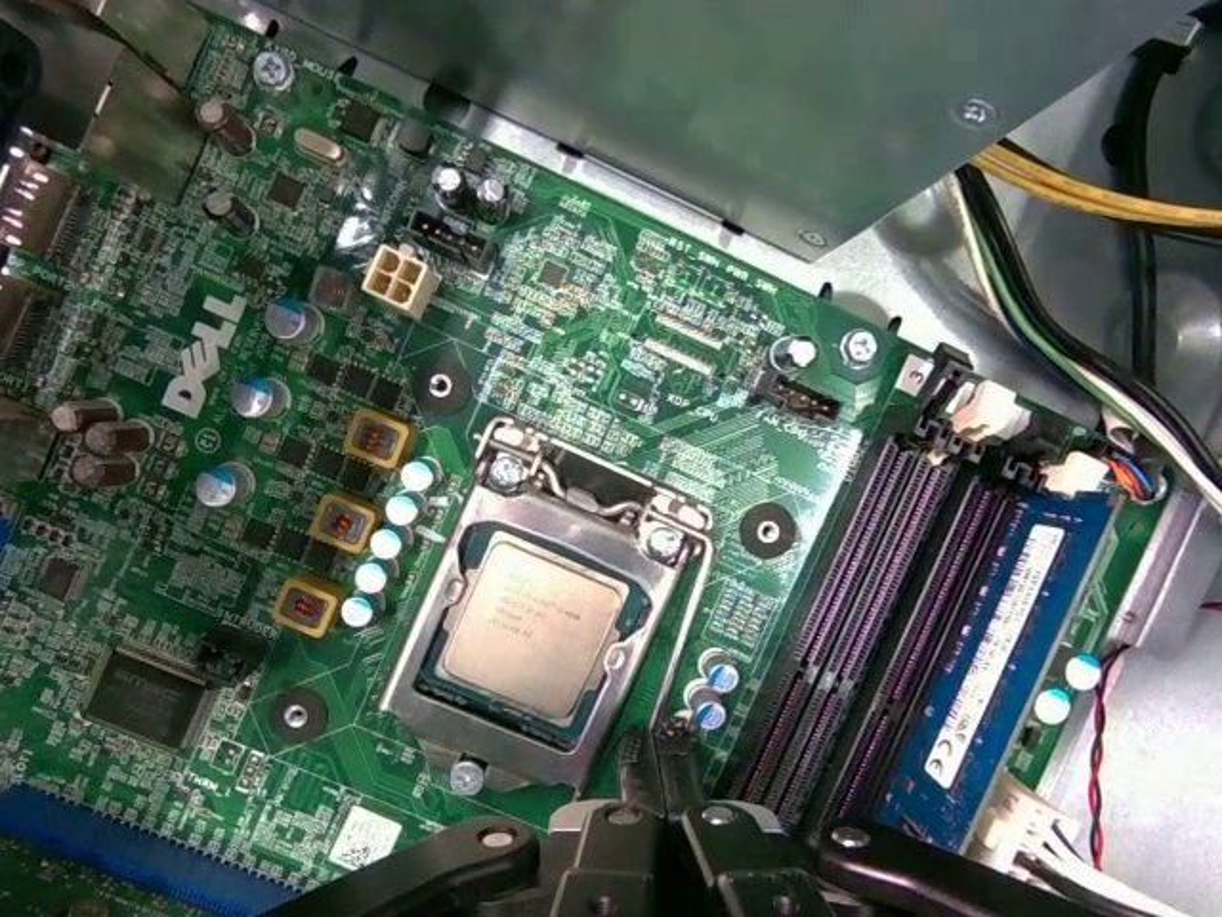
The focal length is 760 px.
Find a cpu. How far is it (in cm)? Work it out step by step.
Position in the image: (539, 608)
Opposite edges: (501, 699), (560, 556)
Size in pixels = √((560 - 501)² + (699 - 556)²) = 155 px
Real size ≈ 3.2 cm
Distance from the camera = focal length · real size / size in pixels = 760 · 3.2 / 155 = 15.7 cm
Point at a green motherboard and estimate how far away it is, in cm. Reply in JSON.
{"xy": [631, 287], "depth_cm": 15.9}
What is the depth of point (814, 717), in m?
0.158
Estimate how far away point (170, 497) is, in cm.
15.4
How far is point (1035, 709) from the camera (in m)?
0.160
